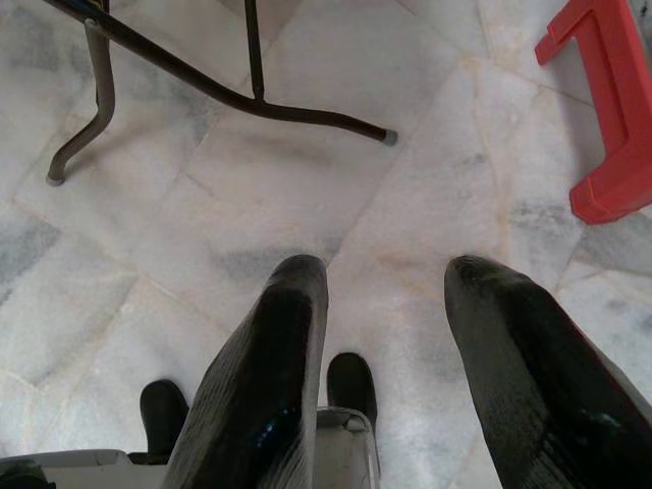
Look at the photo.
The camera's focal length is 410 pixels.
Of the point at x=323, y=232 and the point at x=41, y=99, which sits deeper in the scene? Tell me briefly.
The point at x=41, y=99, by depth.
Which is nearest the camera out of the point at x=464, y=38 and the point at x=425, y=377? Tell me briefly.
The point at x=425, y=377.
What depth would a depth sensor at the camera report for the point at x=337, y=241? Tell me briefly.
Approximately 68.9cm.
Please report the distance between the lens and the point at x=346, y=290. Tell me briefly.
Roughly 67.0cm.
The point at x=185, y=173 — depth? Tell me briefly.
That's 74.5cm.
